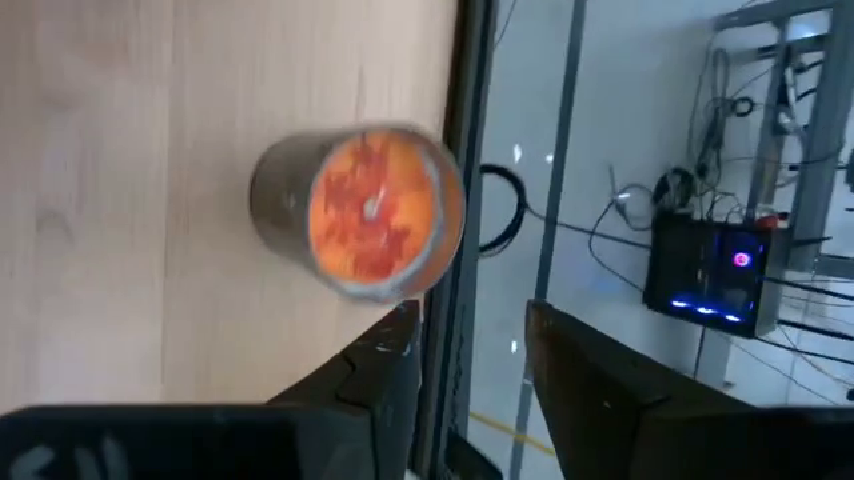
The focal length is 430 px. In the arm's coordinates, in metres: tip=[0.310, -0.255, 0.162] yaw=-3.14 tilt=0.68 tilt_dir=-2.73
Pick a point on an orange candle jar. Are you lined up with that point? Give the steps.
Orange candle jar: pixel (363, 211)
Spot straight below the gripper: (336, 272)
Offset right in the picture ≈ 0.014 m
Offset up in the picture ≈ 0.024 m
Picture right, in the arm's axes = (cos(yaw), sin(yaw)) = (cos(-3.14), sin(-3.14)) = (-1.000, -0.002)
Picture up, in the arm's axes = (-sin(yaw), cos(yaw)) = (0.002, -1.000)
Move = offset right × picture right + offset up × picture up = 0.014 × (-1.000, -0.002) + 0.024 × (0.002, -1.000) = (-0.014, -0.024) m
Goal = tip + move = (0.310, -0.255) + (-0.014, -0.024) = (0.296, -0.279) m
Length of the move = √((-0.014)² + (-0.024)²) = 0.028 m
Lined up (within 0.02 m)? 0.028 ≥ 0.02, so no
